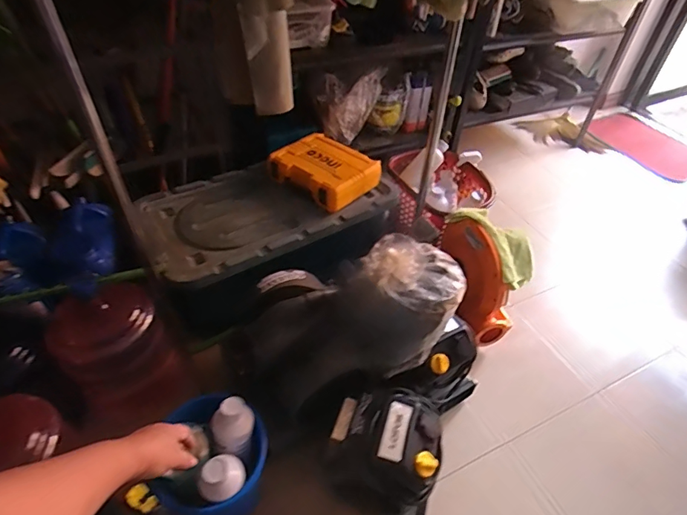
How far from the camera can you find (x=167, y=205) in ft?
4.741

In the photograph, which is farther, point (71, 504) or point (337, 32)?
point (337, 32)

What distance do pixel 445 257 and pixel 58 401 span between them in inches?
43.24

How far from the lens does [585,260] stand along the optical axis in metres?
2.482

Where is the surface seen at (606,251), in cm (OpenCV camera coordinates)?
(143.9, -3.5, 241.3)

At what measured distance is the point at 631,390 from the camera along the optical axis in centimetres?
145.2

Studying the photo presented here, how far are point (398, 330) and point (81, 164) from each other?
1.101 m

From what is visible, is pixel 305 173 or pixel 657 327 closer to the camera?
pixel 305 173

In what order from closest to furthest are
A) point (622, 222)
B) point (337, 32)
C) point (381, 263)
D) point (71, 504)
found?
point (71, 504)
point (381, 263)
point (337, 32)
point (622, 222)

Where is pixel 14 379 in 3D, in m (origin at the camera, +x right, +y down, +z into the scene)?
(-0.814, 0.303, 1.089)

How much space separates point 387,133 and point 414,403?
4.248 ft

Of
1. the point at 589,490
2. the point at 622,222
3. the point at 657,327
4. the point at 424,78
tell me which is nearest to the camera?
the point at 589,490

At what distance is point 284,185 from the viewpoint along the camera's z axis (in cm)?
146.7

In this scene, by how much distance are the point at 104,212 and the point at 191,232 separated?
0.278m

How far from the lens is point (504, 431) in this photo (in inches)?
52.05

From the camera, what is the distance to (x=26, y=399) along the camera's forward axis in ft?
3.398

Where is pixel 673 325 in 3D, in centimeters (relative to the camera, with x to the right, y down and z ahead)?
(152.3, 31.4, 203.5)

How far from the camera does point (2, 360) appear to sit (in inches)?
41.83

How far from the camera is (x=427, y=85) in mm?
1881

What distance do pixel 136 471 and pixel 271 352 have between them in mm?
686

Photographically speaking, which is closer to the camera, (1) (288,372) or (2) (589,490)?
(1) (288,372)

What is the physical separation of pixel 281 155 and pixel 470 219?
0.673 metres

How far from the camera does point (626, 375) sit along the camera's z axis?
148.8 cm
